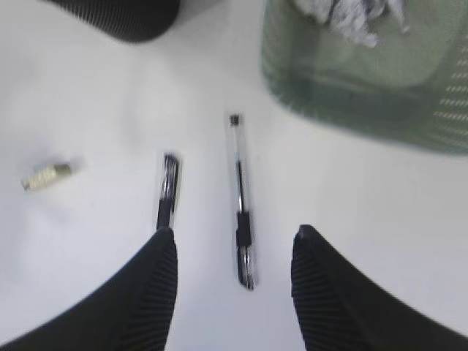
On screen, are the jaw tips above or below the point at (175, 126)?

below

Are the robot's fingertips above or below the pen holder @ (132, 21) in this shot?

below

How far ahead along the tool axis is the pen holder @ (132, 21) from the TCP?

18.6 cm

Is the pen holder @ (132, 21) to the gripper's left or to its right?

left

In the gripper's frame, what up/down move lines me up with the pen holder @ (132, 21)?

up 5.7 cm

